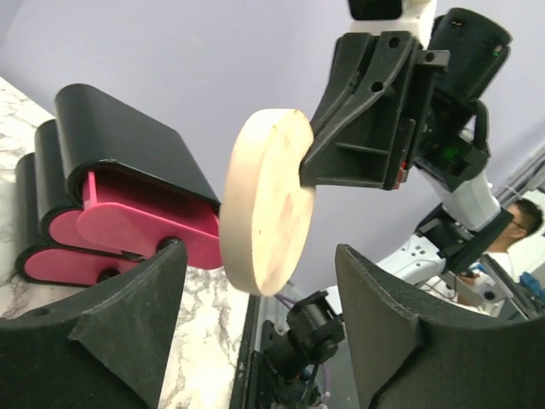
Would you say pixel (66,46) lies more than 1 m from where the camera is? nope
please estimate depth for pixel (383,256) 81.9 cm
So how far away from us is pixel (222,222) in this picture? 12.8 cm
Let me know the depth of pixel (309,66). 69.0 cm
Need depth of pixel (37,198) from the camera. 36.5 cm
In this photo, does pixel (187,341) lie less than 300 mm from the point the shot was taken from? nope
